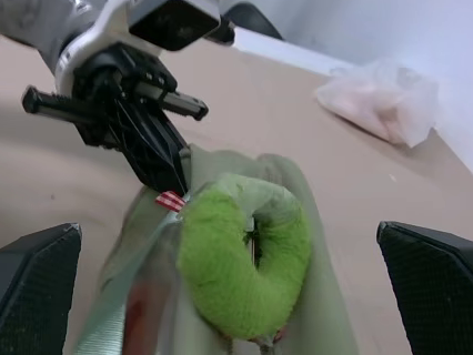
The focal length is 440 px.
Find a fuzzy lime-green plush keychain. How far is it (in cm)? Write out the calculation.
Pixel: (245, 300)
Edges: (236, 337), (251, 178)
Size in the image = sqrt((251 - 236)^2 + (337 - 178)^2) = 160 px
Physical size: about 5.4 cm
Distance = focal length * physical size / size in the image = 440 * 5.4 / 160 = 14.8 cm
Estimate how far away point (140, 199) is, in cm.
25.9
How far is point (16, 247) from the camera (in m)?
0.081
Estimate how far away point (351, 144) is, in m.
0.636
